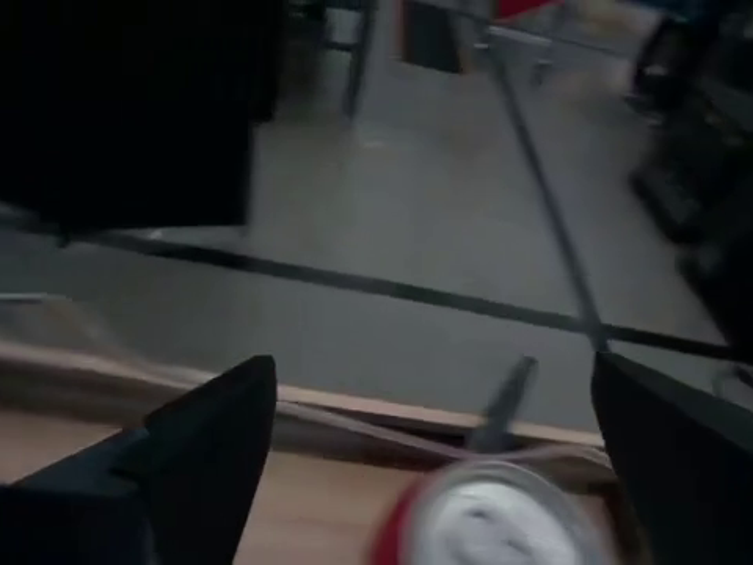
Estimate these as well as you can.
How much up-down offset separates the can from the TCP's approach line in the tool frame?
Down: 0.051 m

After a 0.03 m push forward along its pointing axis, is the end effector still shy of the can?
No

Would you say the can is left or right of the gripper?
Right

